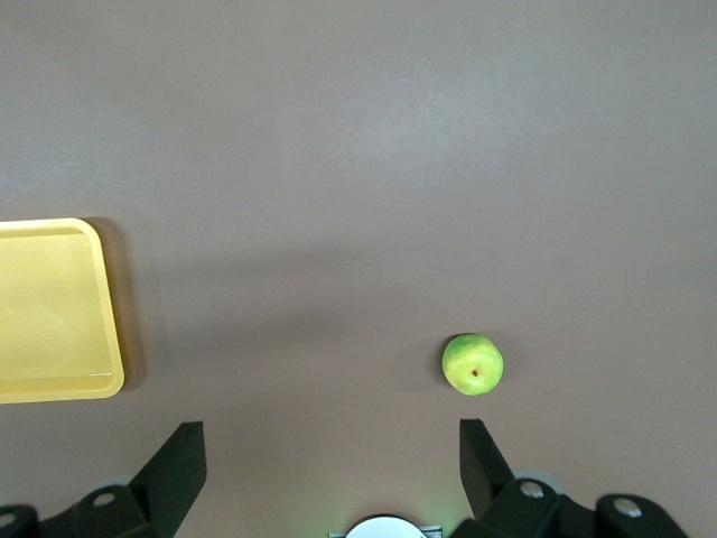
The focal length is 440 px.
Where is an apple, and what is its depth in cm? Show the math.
Pixel: (472, 358)
Endpoints: (472, 334), (472, 395)
Span in the image = 395 − 334 = 61 px
Actual span ≈ 8.2 cm
Distance = focal length × actual span / span in the image = 440 × 8.2 / 61 = 59.1 cm
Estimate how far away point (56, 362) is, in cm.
64.6
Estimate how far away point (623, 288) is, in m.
0.622
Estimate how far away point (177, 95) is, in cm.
57.3
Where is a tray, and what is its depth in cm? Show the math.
Pixel: (58, 331)
Endpoints: (53, 220), (62, 399)
Span in the image = √((62 − 53)² + (399 − 220)²) = 179 px
Actual span ≈ 26.2 cm
Distance = focal length × actual span / span in the image = 440 × 26.2 / 179 = 64.4 cm
